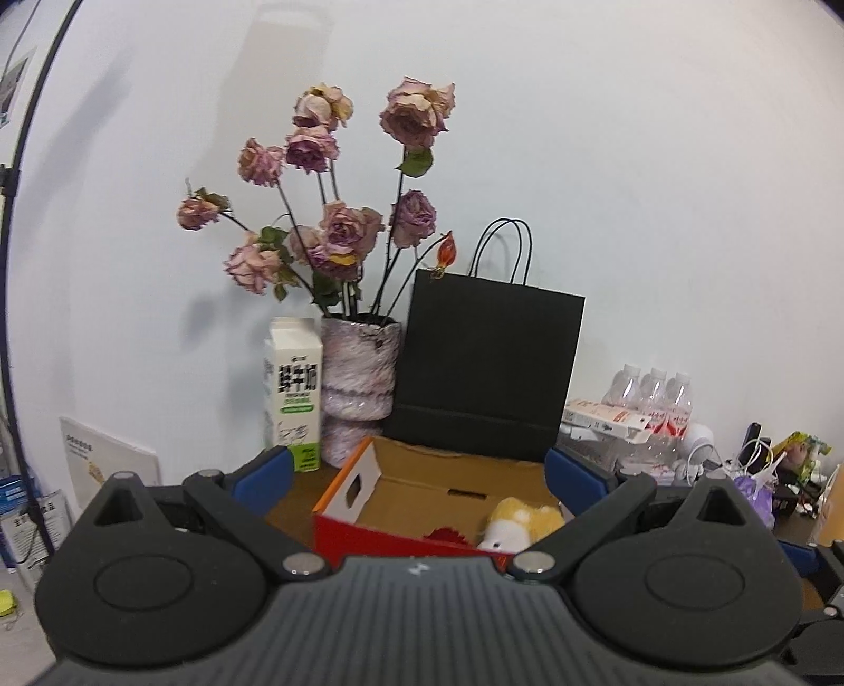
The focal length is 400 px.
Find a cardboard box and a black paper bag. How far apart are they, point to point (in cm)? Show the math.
Cardboard box: at (394, 492), depth ≈ 56.1 cm
Black paper bag: at (485, 365), depth ≈ 56.9 cm
Gap in the image plane ≈ 23.1 cm
Depth gap = 56.9 - 56.1 = 0.8 cm
Distance = sqrt(gap in the image plane^2 + depth gap^2) = sqrt(23.1^2 + 0.8^2) = 23.1 cm
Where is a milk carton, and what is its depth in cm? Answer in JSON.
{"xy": [294, 346], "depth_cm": 53.5}
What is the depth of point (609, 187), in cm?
61.1
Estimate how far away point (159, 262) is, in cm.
68.6
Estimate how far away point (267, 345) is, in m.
0.550
